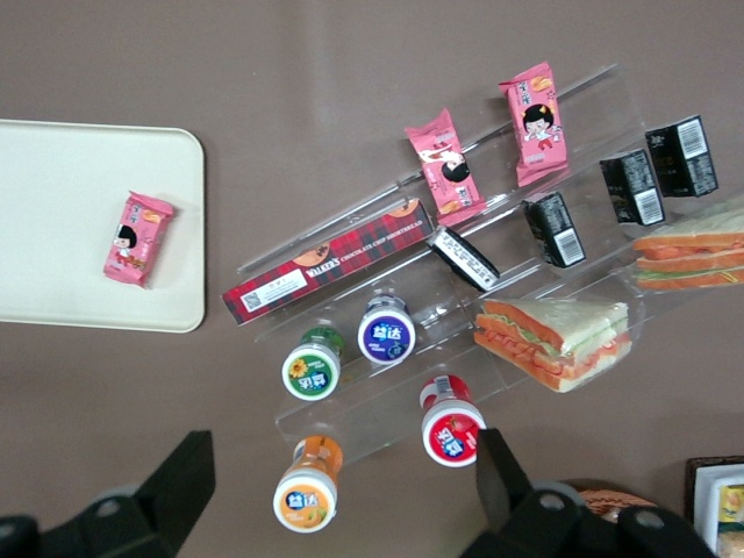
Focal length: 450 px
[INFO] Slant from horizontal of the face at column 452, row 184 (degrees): 3
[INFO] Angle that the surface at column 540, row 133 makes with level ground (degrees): 2
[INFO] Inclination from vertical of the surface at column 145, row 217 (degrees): 83
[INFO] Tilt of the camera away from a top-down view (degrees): 9
